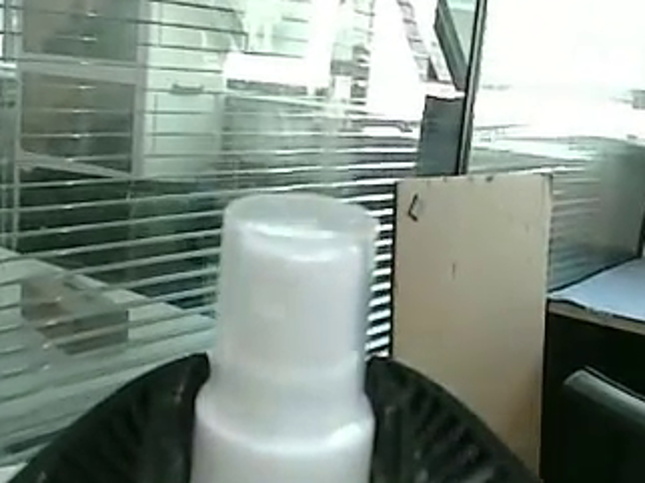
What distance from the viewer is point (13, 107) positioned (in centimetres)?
79.7

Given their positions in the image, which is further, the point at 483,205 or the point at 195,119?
the point at 483,205

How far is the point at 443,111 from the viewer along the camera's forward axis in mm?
1360

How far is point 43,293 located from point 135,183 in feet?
0.485

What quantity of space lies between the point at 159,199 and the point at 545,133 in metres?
0.910

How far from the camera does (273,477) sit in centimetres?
12.0

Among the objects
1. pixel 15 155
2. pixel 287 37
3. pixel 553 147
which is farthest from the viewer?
pixel 553 147

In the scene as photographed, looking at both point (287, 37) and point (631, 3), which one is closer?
point (287, 37)

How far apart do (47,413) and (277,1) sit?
517 mm

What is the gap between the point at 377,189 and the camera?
1263 mm

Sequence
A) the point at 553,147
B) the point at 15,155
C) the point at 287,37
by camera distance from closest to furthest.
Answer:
the point at 15,155
the point at 287,37
the point at 553,147

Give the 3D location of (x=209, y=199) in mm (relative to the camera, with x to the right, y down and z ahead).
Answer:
(-127, -47, 1015)

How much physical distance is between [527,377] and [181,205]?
752 millimetres

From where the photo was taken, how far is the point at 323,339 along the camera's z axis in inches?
4.66

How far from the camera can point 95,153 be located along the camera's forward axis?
2.884ft

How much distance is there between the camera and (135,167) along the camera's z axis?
3.021ft

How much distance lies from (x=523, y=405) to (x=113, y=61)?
0.925m

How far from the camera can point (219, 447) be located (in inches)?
4.79

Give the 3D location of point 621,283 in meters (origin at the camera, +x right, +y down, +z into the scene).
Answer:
(0.640, 0.090, 1.989)

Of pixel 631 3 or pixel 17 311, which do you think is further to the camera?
pixel 631 3

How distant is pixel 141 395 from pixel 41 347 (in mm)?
801

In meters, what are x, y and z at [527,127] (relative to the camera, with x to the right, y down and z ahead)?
(0.352, -0.197, 1.587)

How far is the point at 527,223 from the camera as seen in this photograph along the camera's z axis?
145.4 centimetres
